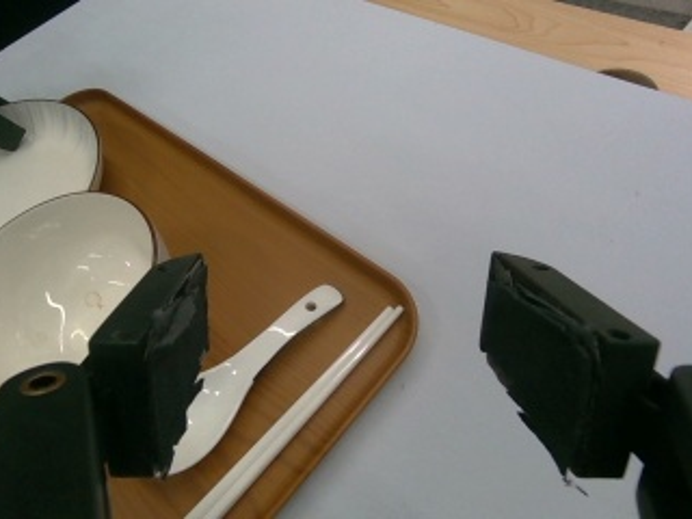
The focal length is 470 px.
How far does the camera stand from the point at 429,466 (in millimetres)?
221

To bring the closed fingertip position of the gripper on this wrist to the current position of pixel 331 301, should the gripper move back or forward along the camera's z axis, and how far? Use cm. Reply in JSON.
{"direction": "forward", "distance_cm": 14.9}

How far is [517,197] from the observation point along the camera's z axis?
0.971ft

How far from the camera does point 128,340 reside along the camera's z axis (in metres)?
0.06

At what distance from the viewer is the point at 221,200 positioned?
320 millimetres

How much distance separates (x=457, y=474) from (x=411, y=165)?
0.627 ft

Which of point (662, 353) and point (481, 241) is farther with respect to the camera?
point (481, 241)

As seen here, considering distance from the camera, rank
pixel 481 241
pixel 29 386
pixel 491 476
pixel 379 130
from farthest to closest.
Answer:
1. pixel 379 130
2. pixel 481 241
3. pixel 491 476
4. pixel 29 386

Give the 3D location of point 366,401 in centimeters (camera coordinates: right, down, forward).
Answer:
(0.9, 6.9, 22.9)

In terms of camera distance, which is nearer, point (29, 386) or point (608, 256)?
point (29, 386)

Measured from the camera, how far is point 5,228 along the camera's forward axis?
241 millimetres

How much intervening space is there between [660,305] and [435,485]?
5.71 inches

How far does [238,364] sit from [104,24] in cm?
44.3

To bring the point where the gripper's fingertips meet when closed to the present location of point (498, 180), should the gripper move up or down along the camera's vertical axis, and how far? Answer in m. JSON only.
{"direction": "up", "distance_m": 0.056}

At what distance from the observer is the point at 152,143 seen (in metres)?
0.36

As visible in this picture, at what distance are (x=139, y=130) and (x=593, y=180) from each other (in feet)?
1.09

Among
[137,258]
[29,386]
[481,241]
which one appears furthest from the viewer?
[481,241]

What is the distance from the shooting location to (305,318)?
252mm

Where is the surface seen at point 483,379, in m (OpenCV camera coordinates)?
(0.068, 0.060, 0.240)

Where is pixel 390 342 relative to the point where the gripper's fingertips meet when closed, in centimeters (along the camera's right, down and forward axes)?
(2.4, 3.7, 13.7)

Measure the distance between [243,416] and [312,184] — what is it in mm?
159

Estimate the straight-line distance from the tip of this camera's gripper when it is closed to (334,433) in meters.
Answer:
0.14

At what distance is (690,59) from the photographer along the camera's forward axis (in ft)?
1.21

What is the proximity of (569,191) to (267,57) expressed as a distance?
27.2cm

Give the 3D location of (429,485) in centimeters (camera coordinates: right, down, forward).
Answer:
(3.7, 10.3, 21.7)

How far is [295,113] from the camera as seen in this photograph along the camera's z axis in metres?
0.36
